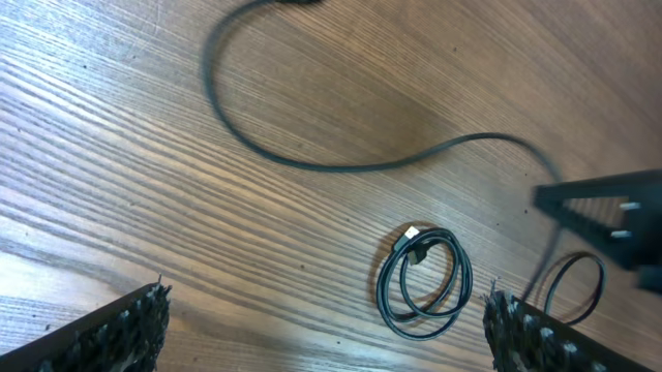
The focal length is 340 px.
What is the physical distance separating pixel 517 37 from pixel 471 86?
3.30 inches

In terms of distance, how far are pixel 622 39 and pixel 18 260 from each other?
66.7 centimetres

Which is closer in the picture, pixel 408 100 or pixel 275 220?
pixel 275 220

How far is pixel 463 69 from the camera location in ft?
1.128

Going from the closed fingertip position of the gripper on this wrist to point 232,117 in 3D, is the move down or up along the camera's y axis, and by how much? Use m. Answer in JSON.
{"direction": "up", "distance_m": 0.090}

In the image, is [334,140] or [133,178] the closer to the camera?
[133,178]

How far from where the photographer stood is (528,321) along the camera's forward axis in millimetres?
77

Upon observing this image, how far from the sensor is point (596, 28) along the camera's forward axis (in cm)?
40.7

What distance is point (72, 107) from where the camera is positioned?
0.231 meters

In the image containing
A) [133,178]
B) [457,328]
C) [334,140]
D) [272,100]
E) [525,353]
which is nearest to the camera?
[525,353]

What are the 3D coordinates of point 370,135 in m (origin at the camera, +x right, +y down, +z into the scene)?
(0.037, -0.048, 0.315)

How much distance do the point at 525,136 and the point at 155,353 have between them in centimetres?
41.5

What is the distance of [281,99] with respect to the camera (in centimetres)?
28.1

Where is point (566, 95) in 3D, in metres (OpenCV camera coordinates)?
(0.283, -0.111, 0.401)

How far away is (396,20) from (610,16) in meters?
0.310

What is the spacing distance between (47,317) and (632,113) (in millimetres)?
678

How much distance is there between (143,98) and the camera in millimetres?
245

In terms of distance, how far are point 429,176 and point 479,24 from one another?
0.166 m

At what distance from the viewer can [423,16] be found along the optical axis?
12.62 inches

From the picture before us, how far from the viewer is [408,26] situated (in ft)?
1.036

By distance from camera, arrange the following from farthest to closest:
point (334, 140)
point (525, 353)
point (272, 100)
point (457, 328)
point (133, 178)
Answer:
point (457, 328) > point (334, 140) > point (272, 100) > point (133, 178) > point (525, 353)

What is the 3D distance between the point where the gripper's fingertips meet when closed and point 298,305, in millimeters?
228

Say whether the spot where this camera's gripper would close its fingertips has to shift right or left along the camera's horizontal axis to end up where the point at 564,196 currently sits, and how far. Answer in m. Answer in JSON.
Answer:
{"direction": "right", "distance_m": 0.181}

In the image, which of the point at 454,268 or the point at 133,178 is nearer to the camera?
the point at 133,178

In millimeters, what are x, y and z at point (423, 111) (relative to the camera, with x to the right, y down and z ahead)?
(91, -75, 332)

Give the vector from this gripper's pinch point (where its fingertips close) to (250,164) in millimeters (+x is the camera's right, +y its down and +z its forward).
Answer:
(-66, -52, 183)

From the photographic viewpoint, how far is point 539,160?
0.397 meters
